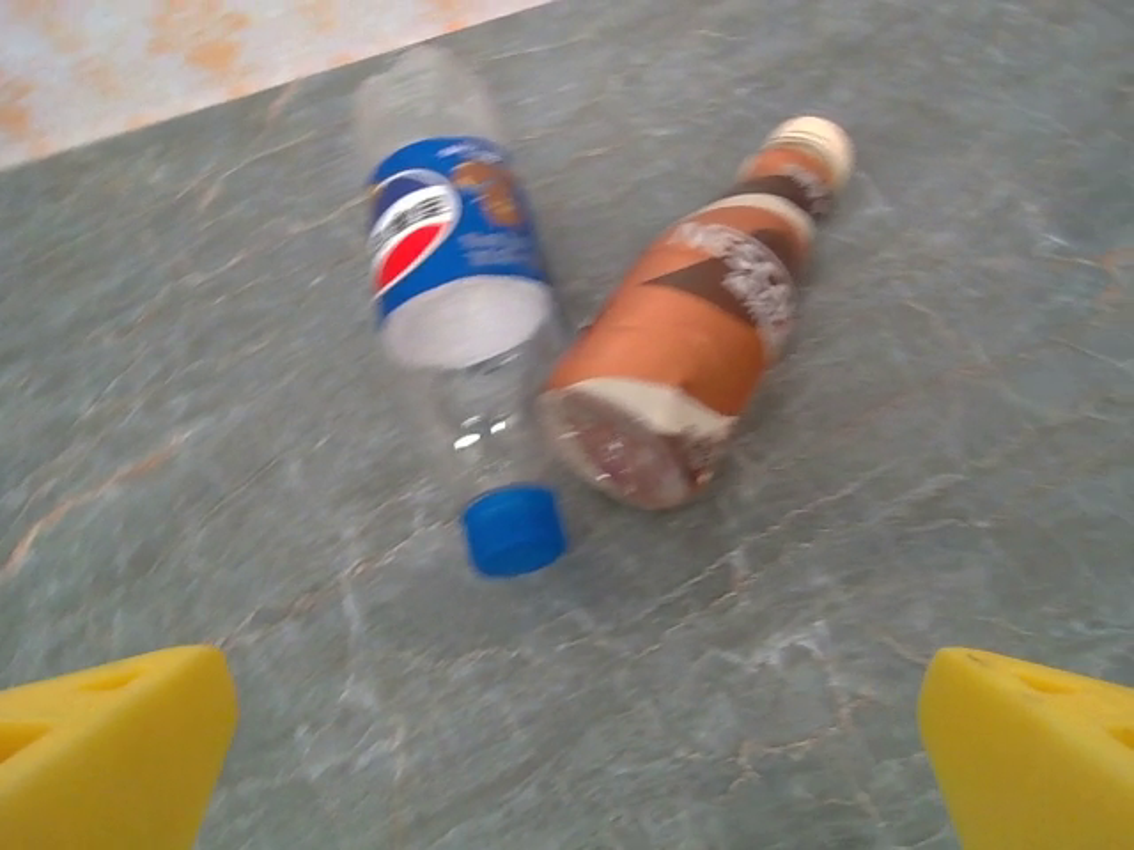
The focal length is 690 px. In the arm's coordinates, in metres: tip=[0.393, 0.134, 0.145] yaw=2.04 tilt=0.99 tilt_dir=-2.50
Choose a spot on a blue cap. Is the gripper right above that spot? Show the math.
Blue cap: at (514, 526)
Going straight down, the gripper lands at: (684, 748)
Gap right in the image ≈ -0.040 m
Gap up in the image ≈ 0.056 m
Image right, in the arm's axes = (cos(yaw), sin(yaw)) = (cos(2.04), sin(2.04)) = (-0.452, 0.892)
Image up, in the arm's axes = (-sin(yaw), cos(yaw)) = (-0.892, -0.452)
Move = gap right × image right + gap up × image up = -0.040 × (-0.452, 0.892) + 0.056 × (-0.892, -0.452) = (-0.032, -0.061) m
Target = tip + move = (0.393, 0.134) + (-0.032, -0.061) = (0.361, 0.073) m
Length of the move = √((-0.032)² + (-0.061)²) = 0.069 m
Lined up (within 0.02 m)? 0.069 ≥ 0.02, so no
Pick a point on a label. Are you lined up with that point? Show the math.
Label: at (450, 220)
Going straight down, the gripper lands at: (684, 748)
Gap right in the image ≈ -0.064 m
Gap up in the image ≈ 0.168 m
Image right, in the arm's axes = (cos(yaw), sin(yaw)) = (cos(2.04), sin(2.04)) = (-0.452, 0.892)
Image up, in the arm's axes = (-sin(yaw), cos(yaw)) = (-0.892, -0.452)
Move = gap right × image right + gap up × image up = -0.064 × (-0.452, 0.892) + 0.168 × (-0.892, -0.452) = (-0.121, -0.133) m
Target = tip + move = (0.393, 0.134) + (-0.121, -0.133) = (0.272, 0.001) m
Length of the move = √((-0.121)² + (-0.133)²) = 0.180 m
Lined up (within 0.02 m)? 0.180 ≥ 0.02, so no
